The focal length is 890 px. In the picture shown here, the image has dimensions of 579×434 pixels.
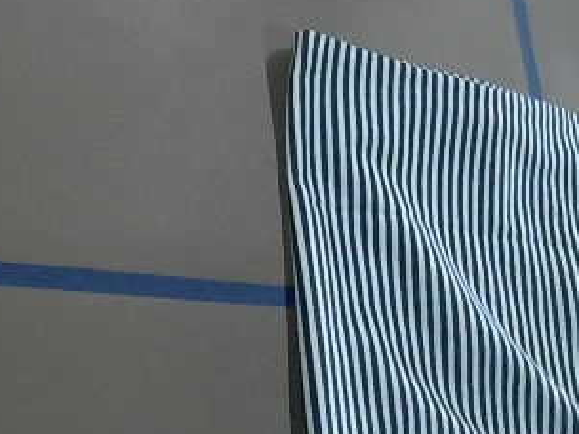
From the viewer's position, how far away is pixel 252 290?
1.316 feet

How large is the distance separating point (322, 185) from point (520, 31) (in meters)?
0.190

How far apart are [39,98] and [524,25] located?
31.2 cm

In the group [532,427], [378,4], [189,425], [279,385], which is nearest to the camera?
[189,425]

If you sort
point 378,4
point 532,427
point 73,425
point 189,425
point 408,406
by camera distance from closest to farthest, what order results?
point 73,425, point 189,425, point 408,406, point 532,427, point 378,4

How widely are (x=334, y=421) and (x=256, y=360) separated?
4.3cm

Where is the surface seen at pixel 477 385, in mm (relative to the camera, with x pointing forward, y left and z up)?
(446, -89, -80)

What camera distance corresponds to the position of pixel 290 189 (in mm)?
426

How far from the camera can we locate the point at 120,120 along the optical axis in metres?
0.390

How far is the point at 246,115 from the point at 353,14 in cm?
9.9

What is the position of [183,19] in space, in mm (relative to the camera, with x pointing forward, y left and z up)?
(423, 51, 96)

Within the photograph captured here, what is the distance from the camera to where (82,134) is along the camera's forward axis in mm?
379

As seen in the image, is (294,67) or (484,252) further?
(484,252)

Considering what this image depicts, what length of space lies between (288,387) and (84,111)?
0.151 metres

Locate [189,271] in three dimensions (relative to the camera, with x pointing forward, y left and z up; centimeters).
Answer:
(38.7, 4.4, -2.4)

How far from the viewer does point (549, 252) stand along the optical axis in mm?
499

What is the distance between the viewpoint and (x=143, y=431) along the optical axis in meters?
0.357

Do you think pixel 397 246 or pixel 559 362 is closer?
pixel 397 246

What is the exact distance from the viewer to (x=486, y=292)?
0.473m

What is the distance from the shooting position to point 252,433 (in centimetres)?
38.2

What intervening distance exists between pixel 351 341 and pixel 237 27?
16.2 cm

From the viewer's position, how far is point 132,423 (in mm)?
356

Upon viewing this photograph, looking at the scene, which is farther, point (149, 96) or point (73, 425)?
point (149, 96)
